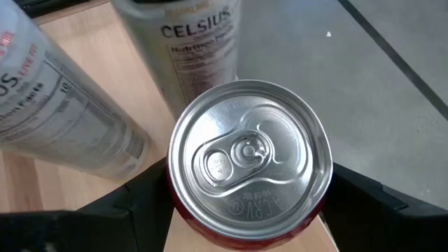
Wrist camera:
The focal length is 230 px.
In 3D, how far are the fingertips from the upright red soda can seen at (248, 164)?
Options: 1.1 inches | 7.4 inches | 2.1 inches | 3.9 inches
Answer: 1.1 inches
